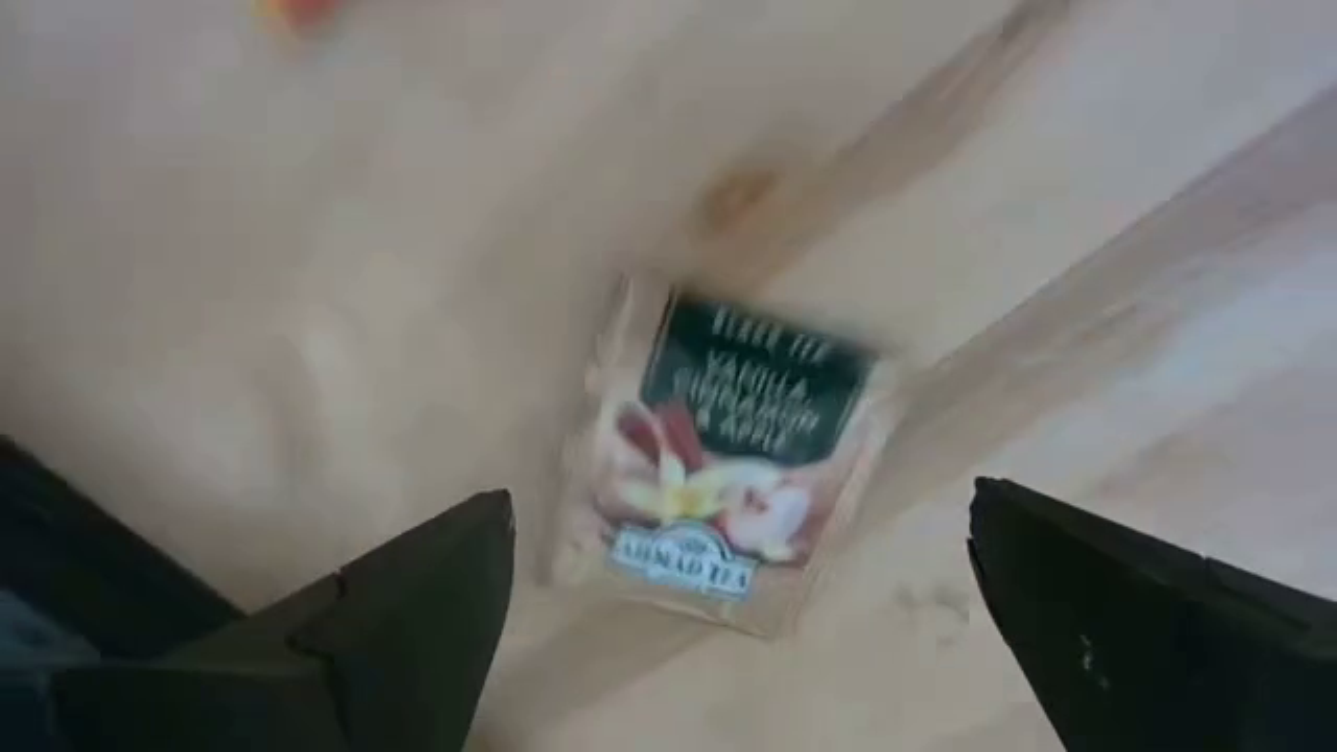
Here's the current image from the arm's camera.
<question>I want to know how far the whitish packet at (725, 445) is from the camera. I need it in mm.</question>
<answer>155</answer>
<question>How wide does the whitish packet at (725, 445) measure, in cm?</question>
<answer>6.8</answer>
